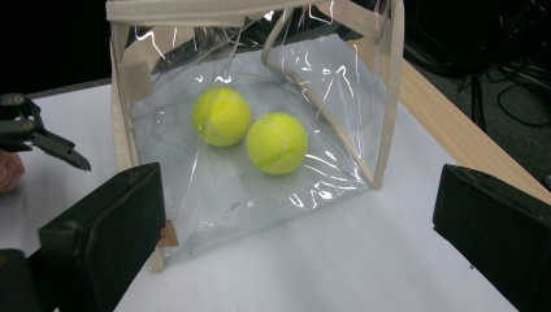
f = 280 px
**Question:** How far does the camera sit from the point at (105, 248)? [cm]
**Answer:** It's 6.0 cm away.

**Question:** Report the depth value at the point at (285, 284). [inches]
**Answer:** Estimated at 10.2 in.

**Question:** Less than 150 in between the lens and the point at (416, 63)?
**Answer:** yes

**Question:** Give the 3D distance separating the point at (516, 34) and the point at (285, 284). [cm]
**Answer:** Around 190.2 cm, point to point.

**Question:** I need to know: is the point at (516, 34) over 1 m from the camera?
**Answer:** yes

